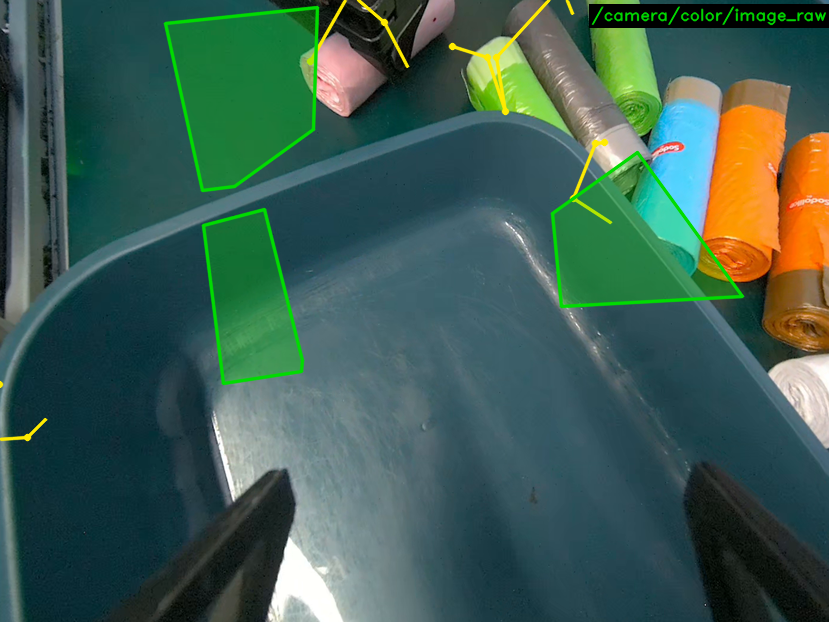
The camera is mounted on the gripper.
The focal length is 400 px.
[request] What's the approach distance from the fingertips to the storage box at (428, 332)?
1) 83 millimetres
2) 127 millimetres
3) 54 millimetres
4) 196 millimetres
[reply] 2)
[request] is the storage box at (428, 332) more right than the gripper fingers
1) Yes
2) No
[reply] 2)
